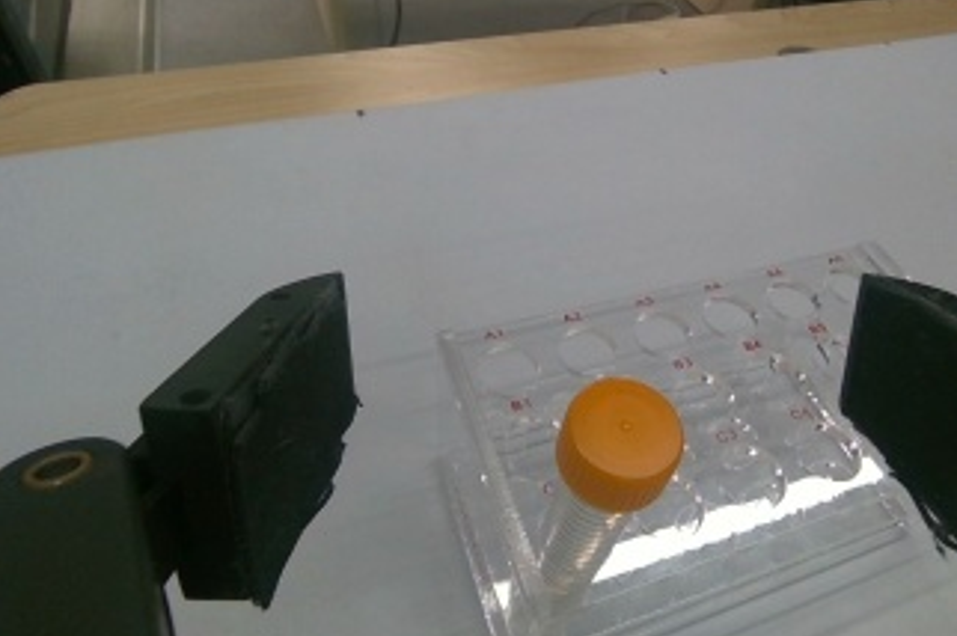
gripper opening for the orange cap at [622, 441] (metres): 0.020
